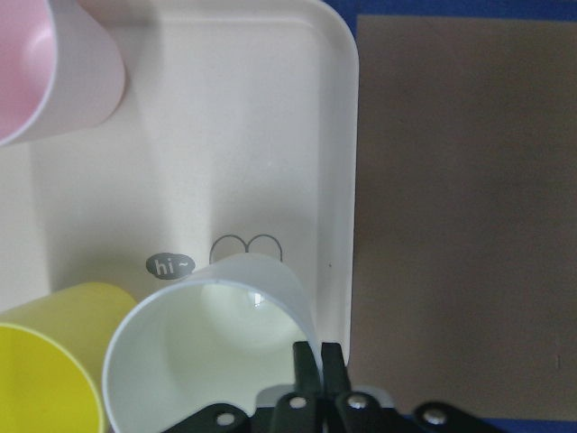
### The surface at (x=351, y=299) and the surface at (x=508, y=262): distance? Answer in a sentence.
The straight-line distance between the surface at (x=351, y=299) and the surface at (x=508, y=262) is 4.0 in.

### The surface at (x=341, y=40) and the surface at (x=351, y=395): distance? Answer in a sentence.
The straight-line distance between the surface at (x=341, y=40) and the surface at (x=351, y=395) is 7.6 in.

### The surface at (x=160, y=272) and the surface at (x=132, y=411): distance? Answer in a sentence.
The straight-line distance between the surface at (x=160, y=272) and the surface at (x=132, y=411) is 4.2 in.

### When you look at this photo, can you tell me which of the two, the surface at (x=132, y=411) or the surface at (x=508, y=262), is positioned farther away from the camera that took it? Answer in a sentence.
Between the surface at (x=132, y=411) and the surface at (x=508, y=262), the more distant from the lens is the surface at (x=508, y=262).

